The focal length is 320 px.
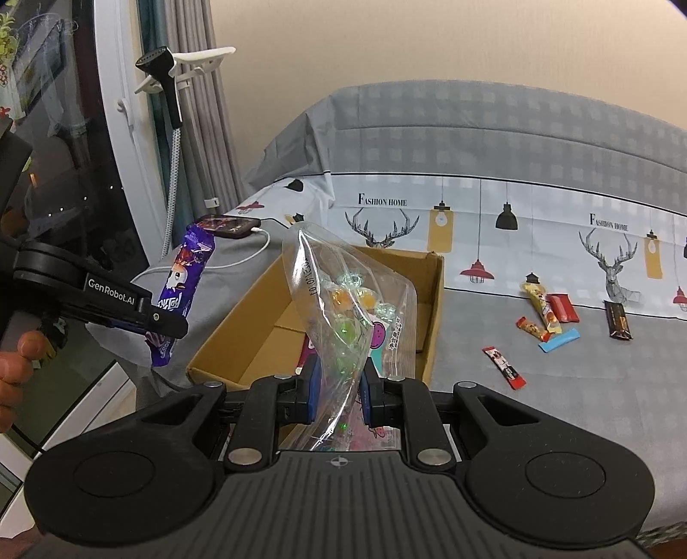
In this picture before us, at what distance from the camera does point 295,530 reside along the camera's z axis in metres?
0.038

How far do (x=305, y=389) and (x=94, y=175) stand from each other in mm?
1509

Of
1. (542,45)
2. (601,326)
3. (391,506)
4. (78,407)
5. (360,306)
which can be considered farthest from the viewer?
(78,407)

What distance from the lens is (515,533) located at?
0.034 metres

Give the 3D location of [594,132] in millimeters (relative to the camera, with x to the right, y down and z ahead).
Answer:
(627, -384, 541)

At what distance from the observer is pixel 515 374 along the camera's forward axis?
0.440 metres

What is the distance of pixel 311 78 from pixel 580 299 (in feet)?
3.222

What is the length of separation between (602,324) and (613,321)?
0.088 ft

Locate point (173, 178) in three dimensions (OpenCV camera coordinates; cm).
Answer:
(-48.6, -31.4, 79.9)

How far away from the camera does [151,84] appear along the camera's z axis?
2.250ft

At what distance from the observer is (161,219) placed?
3.614 ft

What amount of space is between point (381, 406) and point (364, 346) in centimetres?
4.5

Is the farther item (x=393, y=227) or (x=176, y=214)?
(x=176, y=214)

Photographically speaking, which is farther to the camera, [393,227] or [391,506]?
[393,227]

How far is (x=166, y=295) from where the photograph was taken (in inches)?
8.68

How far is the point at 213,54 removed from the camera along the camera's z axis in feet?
2.034

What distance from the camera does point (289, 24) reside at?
2.537 ft
